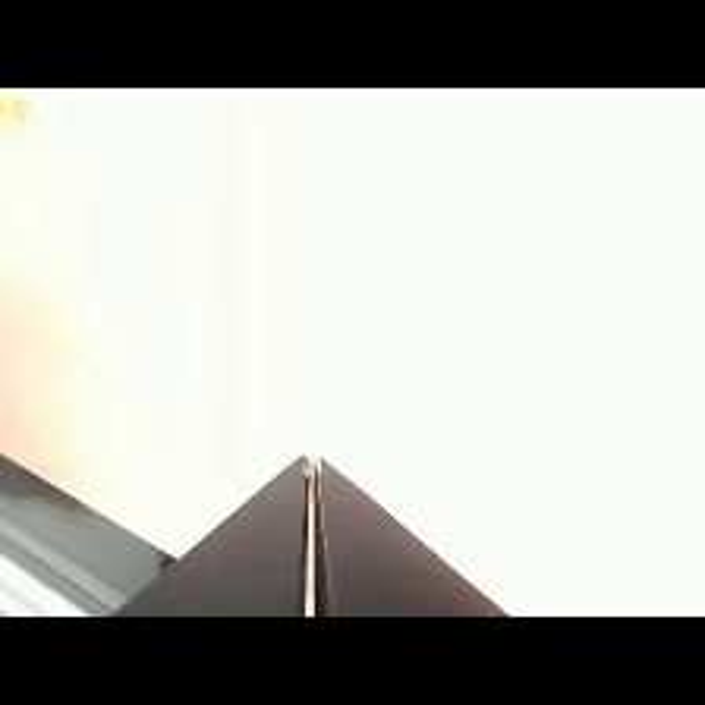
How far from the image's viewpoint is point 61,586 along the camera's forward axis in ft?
1.854
